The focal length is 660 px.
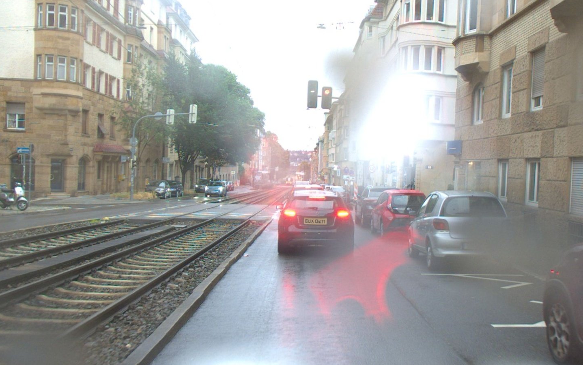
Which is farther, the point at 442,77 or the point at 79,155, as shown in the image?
the point at 79,155

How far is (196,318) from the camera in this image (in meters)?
7.46

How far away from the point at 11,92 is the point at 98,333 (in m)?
42.7

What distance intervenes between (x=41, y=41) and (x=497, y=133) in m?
33.2

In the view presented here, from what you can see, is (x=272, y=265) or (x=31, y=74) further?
(x=31, y=74)

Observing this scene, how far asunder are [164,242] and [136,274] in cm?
590

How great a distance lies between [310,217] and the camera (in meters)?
14.5

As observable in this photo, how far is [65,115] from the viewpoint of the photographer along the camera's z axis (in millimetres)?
45383

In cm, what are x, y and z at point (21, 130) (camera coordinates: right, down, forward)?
(-1825, -332, 4539)

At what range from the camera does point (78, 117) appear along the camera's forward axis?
156 ft

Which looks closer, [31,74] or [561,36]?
[561,36]

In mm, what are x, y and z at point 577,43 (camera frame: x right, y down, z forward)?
(7431, -3436, 16732)

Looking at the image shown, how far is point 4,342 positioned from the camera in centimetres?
657

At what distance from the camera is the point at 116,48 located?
56582mm

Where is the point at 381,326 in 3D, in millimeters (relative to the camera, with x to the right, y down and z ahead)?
(975, 1495, 7063)

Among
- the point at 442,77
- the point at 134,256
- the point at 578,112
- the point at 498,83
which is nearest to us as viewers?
the point at 134,256

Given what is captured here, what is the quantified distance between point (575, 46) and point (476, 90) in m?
10.3

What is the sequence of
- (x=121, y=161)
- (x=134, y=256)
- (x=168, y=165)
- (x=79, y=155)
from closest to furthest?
(x=134, y=256)
(x=79, y=155)
(x=121, y=161)
(x=168, y=165)

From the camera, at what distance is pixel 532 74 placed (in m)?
20.3

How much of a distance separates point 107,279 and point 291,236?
4.81 meters

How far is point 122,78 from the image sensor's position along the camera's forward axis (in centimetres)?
5819

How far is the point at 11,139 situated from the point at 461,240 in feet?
132

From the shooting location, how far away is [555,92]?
712 inches
